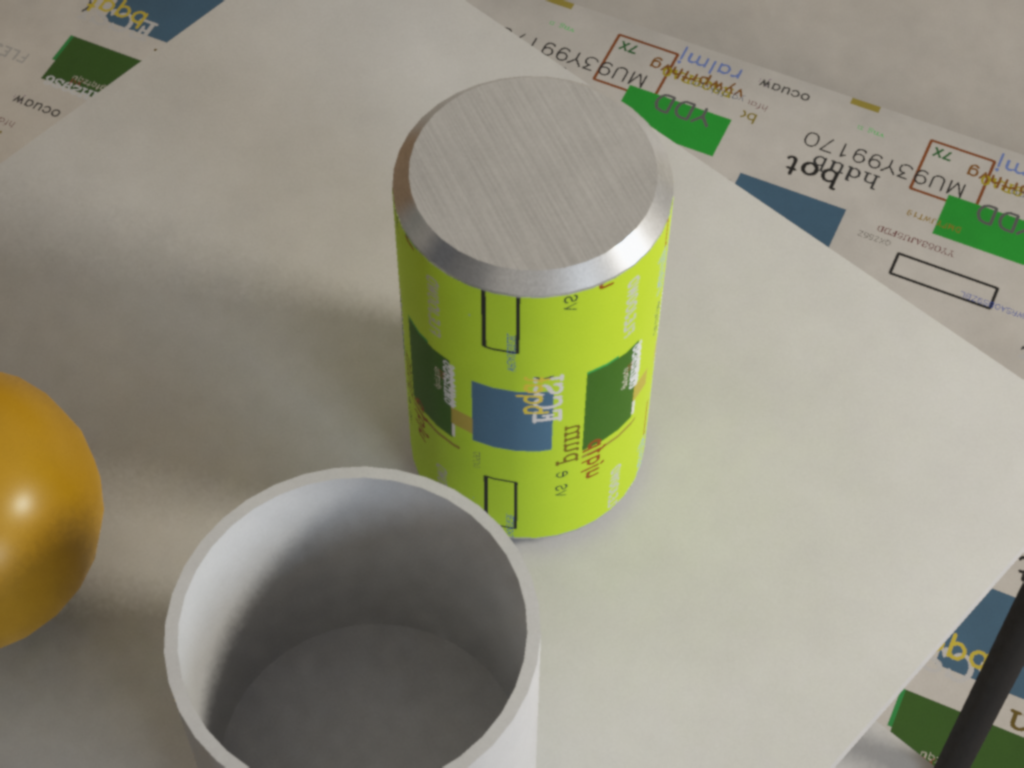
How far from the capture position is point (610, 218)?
17.58 inches

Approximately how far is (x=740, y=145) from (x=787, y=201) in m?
0.054

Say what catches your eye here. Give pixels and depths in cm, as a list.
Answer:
- can [531,296]: 44.0 cm

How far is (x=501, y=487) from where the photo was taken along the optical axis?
51.3 cm

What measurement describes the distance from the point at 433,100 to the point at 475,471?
16.4 cm

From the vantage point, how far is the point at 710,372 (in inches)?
22.44

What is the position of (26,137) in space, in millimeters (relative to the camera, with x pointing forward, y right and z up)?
(1280, -318, 162)

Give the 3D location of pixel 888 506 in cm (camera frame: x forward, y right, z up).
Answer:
(54.6, 10.5, -3.4)

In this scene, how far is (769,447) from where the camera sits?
1.824 ft

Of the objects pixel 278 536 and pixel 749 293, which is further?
pixel 749 293

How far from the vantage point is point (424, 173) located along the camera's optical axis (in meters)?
0.454

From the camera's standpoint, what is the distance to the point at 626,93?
1.303m

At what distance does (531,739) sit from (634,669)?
6.6 centimetres

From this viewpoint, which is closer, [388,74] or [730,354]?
[730,354]

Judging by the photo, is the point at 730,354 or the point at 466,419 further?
the point at 730,354

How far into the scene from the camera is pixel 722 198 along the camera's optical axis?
0.606 m

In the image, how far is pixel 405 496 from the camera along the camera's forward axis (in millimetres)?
461

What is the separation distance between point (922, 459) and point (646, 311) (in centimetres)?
12.5
